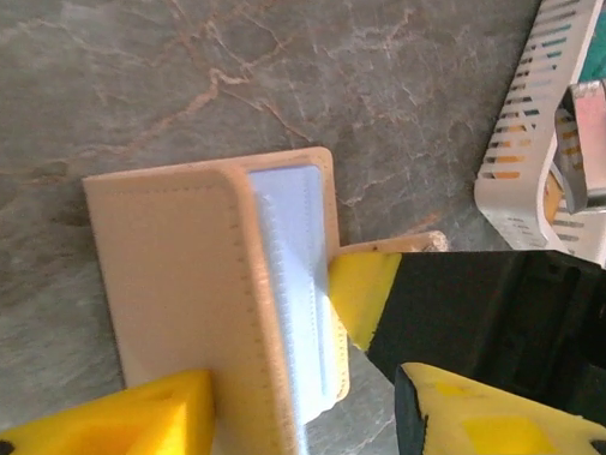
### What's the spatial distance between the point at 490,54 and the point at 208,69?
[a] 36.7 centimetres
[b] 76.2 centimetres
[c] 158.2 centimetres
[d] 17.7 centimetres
[d] 17.7 centimetres

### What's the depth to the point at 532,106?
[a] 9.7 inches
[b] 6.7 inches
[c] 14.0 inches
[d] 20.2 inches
[a] 9.7 inches

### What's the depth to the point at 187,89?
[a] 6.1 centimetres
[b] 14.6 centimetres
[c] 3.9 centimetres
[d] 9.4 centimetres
[b] 14.6 centimetres

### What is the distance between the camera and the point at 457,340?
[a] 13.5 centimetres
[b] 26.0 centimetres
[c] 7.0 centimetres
[a] 13.5 centimetres

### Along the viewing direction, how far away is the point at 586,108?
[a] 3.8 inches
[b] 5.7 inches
[b] 5.7 inches

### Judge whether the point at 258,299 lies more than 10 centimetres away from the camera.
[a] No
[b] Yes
[a] No

